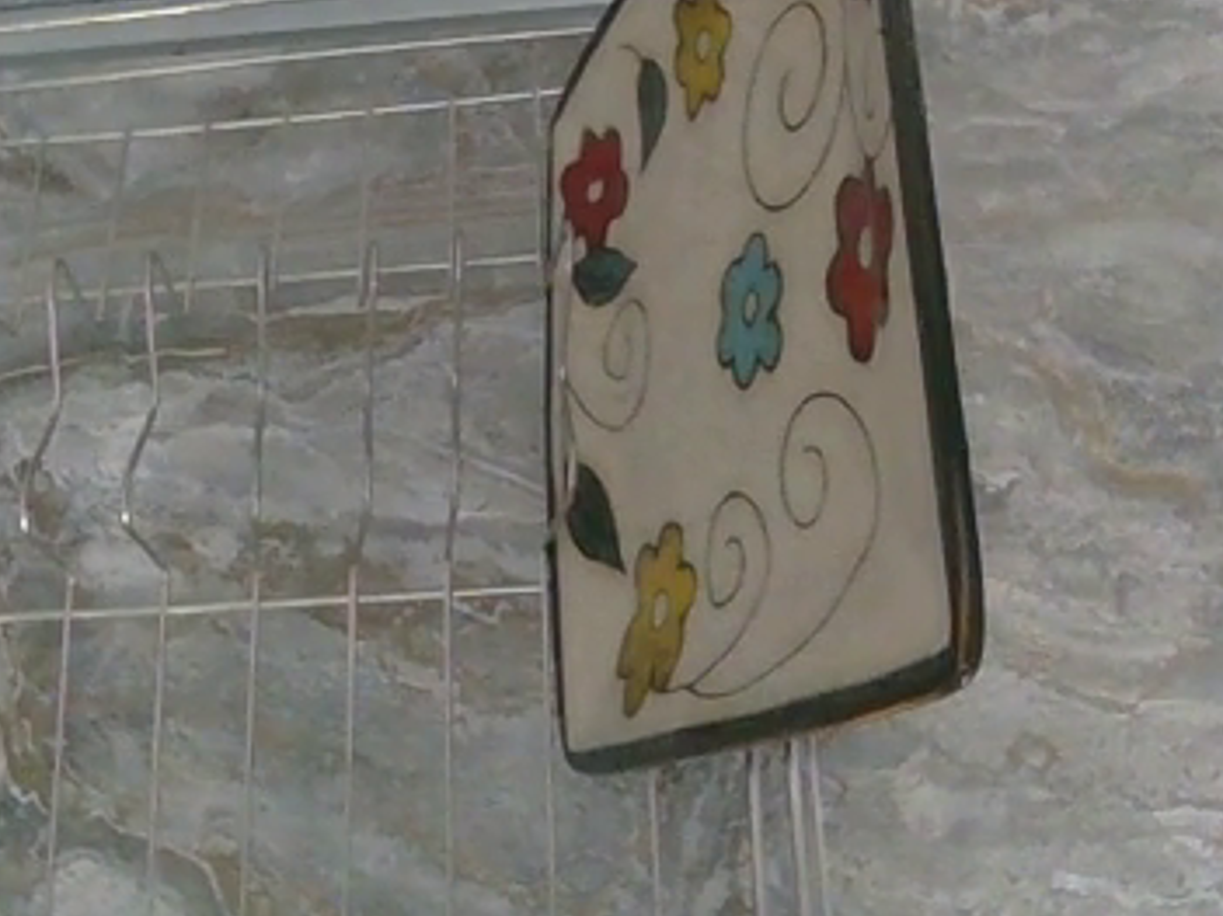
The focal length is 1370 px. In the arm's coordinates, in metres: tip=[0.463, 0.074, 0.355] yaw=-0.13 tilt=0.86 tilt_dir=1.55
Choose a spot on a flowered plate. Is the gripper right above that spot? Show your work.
Flowered plate: at (764, 527)
Going straight down, the gripper lands at: (778, 881)
Error right in the image ≈ 0.006 m
Error up in the image ≈ 0.069 m
Image right, in the arm's axes = (cos(yaw), sin(yaw)) = (cos(-0.13), sin(-0.13)) = (0.992, -0.130)
Image up, in the arm's axes = (-sin(yaw), cos(yaw)) = (0.130, 0.992)
Move = error right * image right + error up * image up = 0.006 * (0.992, -0.130) + 0.069 * (0.130, 0.992) = (0.015, 0.068) m
New position = tip + move = (0.463, 0.074) + (0.015, 0.068) = (0.478, 0.142) m
Distance to move = sqrt(0.015^2 + 0.068^2) = 0.070 m
Lined up (within 0.02 m)? 0.070 >= 0.02, so no
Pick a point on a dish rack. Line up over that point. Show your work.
Dish rack: at (168, 538)
Going straight down, the gripper lands at: (778, 881)
Error right in the image ≈ -0.197 m
Error up in the image ≈ 0.109 m
Image right, in the arm's axes = (cos(yaw), sin(yaw)) = (cos(-0.13), sin(-0.13)) = (0.992, -0.130)
Image up, in the arm's axes = (-sin(yaw), cos(yaw)) = (0.130, 0.992)
Move = error right * image right + error up * image up = -0.197 * (0.992, -0.130) + 0.109 * (0.130, 0.992) = (-0.181, 0.134) m
New position = tip + move = (0.463, 0.074) + (-0.181, 0.134) = (0.282, 0.208) m
Distance to move = sqrt((-0.181)^2 + 0.134^2) = 0.225 m
Already lined up (within 0.02 m)? 0.225 >= 0.02, so no
